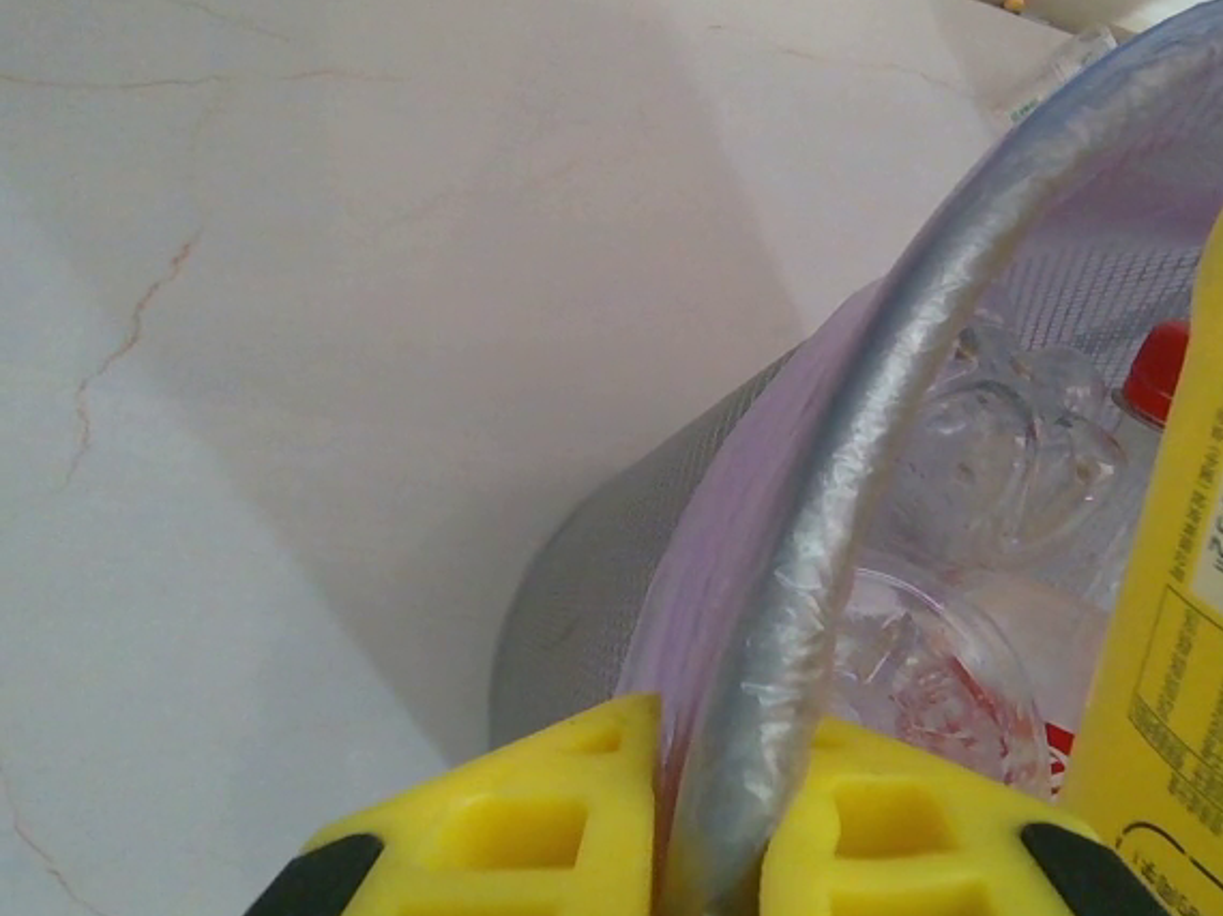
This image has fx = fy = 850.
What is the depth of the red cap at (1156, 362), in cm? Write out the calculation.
Physical size ≈ 2.1 cm
Edges: (1140, 417), (1168, 323)
Apparent size = √((1168 - 1140)² + (417 - 323)²) = 98 px
Distance = focal length × physical size / apparent size = 850 × 2.1 / 98 = 18.2 cm
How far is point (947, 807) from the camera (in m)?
0.070
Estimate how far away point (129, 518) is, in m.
0.286
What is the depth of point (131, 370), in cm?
29.4
